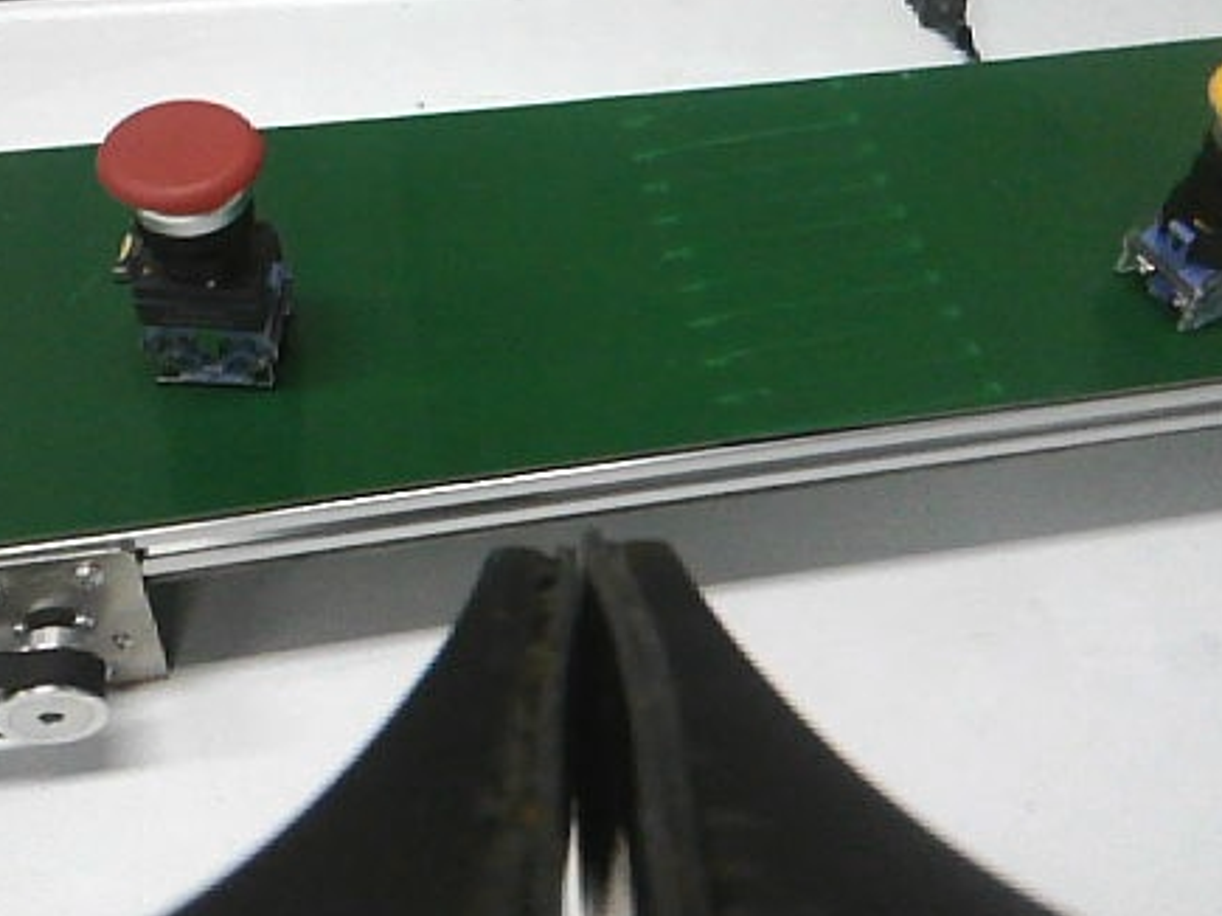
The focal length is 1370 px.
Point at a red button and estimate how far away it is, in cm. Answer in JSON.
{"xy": [181, 155], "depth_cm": 32.3}
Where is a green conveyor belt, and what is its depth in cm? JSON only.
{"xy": [543, 285], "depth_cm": 40.5}
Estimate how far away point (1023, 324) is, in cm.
40.0
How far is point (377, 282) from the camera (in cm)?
40.3
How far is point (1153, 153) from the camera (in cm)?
45.0
